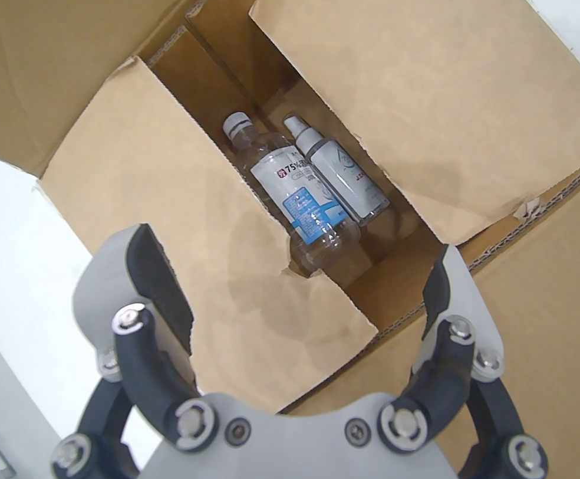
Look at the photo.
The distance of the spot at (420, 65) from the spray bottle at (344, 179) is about 124 millimetres.
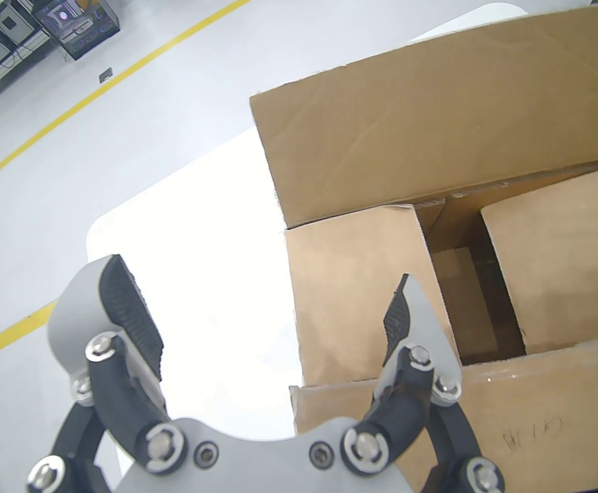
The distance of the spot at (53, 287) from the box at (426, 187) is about 1713 millimetres.
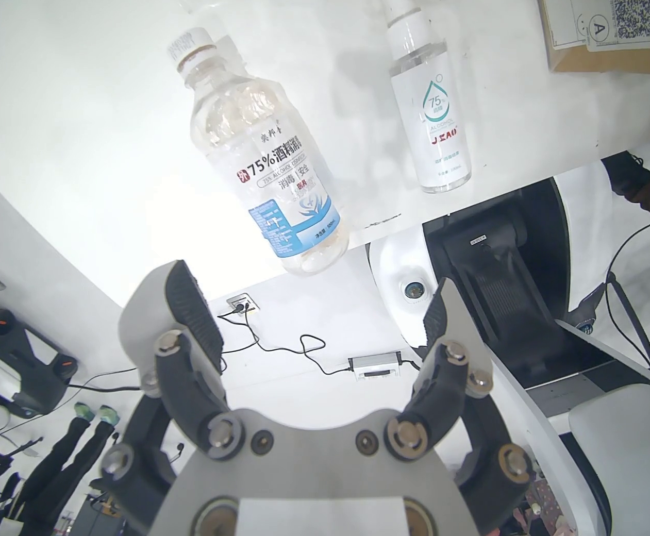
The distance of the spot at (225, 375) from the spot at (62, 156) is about 1524 millimetres.
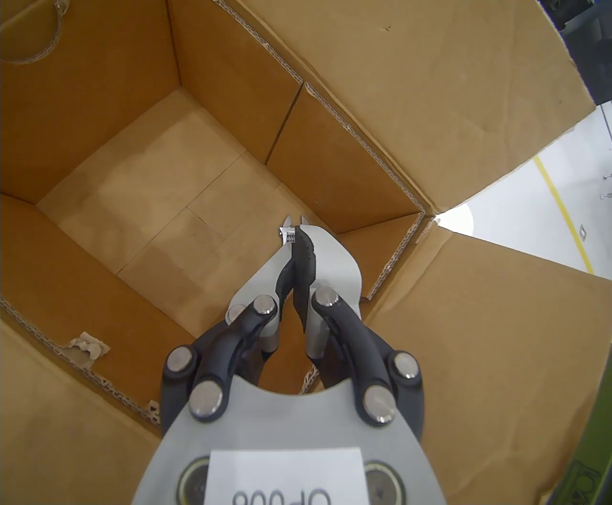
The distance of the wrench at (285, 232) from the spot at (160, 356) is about 187 millimetres.
